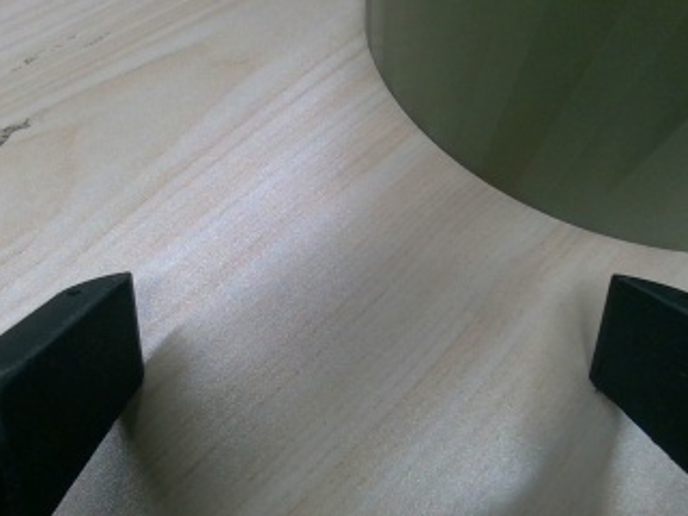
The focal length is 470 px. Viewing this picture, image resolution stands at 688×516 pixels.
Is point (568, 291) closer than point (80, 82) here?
Yes

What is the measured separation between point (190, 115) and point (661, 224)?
118 millimetres

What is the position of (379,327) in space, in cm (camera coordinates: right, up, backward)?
(0.8, -1.5, -10.1)

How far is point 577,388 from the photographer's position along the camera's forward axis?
0.320ft

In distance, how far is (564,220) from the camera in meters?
0.115

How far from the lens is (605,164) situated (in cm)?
9.5

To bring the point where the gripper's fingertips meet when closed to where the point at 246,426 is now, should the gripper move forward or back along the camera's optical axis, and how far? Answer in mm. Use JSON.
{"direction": "back", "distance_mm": 22}

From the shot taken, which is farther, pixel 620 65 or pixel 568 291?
pixel 568 291

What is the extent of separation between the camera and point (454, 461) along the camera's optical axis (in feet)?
0.295

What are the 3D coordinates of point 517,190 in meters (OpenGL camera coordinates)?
(0.042, 0.016, -0.115)

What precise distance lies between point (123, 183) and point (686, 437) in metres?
0.124

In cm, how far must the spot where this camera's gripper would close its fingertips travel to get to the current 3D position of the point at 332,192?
2.5

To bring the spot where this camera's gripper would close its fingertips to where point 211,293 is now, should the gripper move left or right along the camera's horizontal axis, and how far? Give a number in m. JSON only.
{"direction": "left", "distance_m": 0.035}

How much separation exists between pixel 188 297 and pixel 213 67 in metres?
0.072

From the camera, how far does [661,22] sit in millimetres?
69

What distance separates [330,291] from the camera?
0.343ft

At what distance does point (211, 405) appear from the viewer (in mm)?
92

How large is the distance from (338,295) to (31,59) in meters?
0.118

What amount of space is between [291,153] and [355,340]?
5.2cm

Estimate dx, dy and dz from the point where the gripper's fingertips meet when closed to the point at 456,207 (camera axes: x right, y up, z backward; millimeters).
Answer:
(22, 19, -3)

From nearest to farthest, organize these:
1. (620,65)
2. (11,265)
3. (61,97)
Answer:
(620,65) → (11,265) → (61,97)

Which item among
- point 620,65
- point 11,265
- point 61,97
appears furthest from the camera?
point 61,97

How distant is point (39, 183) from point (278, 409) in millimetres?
83

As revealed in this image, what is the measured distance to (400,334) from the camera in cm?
10.1

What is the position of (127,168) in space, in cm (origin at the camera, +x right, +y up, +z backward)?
(-5.6, 2.3, -11.7)

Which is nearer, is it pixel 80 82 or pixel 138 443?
pixel 138 443

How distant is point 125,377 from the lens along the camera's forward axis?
0.077m
